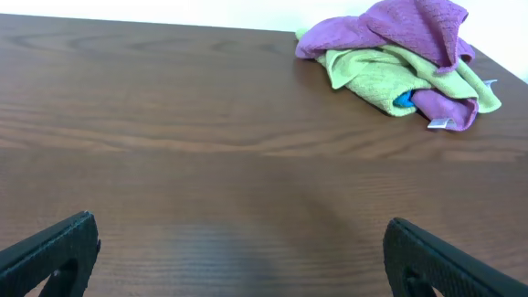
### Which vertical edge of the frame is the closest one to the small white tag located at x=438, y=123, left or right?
right

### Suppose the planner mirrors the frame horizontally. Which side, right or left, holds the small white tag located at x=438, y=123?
left

